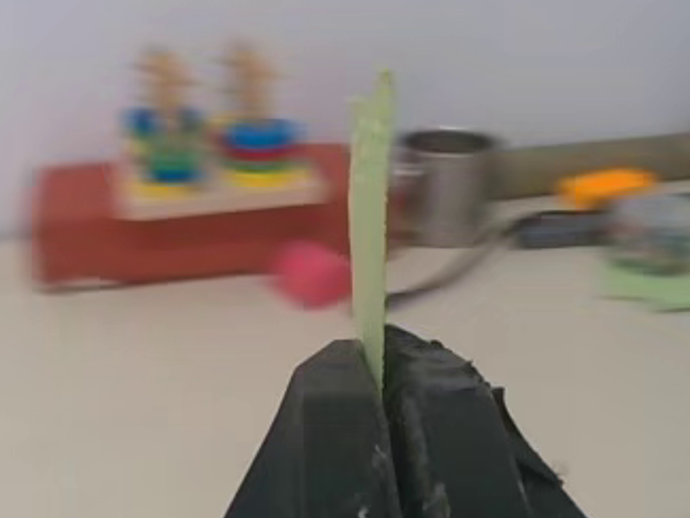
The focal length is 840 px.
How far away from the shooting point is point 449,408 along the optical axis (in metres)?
0.074

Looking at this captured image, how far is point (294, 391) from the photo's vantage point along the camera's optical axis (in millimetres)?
78

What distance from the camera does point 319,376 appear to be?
0.265ft

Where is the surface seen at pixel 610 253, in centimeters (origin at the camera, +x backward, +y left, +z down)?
(-69.1, -21.6, -0.4)

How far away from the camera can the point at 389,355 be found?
0.282 ft

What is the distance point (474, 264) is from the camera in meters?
0.663

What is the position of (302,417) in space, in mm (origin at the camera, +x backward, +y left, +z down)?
(-74, 4, 14)

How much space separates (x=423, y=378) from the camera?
0.258 ft

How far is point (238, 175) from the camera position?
0.653m

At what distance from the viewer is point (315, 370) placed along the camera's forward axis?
83 mm

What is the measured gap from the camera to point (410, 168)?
699 mm

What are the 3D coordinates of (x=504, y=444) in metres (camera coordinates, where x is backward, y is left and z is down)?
(-0.070, -0.013, 0.016)
